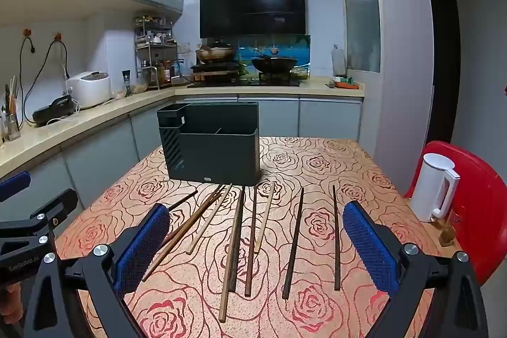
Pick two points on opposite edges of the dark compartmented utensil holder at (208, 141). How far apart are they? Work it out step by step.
True span: about 17.1 cm
Opposite edges: (207, 102), (209, 182)
Span in pixels = sqrt((209 - 207)^2 + (182 - 102)^2) = 80 px
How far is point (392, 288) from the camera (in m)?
0.05
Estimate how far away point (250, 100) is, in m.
1.27
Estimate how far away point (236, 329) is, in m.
0.17
